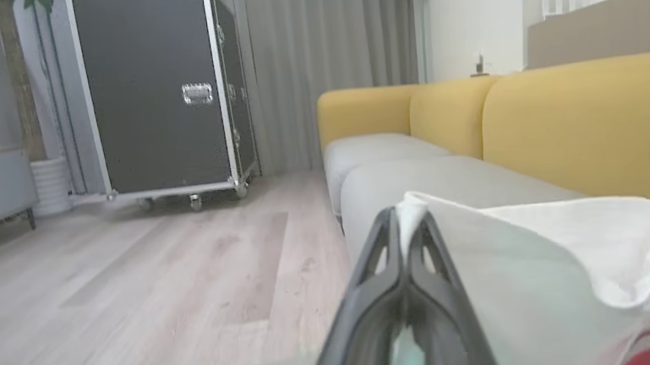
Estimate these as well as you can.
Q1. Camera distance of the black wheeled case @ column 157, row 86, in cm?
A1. About 248cm

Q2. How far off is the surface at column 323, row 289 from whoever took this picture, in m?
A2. About 1.40m

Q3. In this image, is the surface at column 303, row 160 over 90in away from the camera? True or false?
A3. True

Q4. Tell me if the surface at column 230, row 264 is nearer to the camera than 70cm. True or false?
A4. False

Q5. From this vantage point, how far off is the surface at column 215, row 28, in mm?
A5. About 2445mm

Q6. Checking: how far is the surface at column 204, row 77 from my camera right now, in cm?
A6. About 248cm

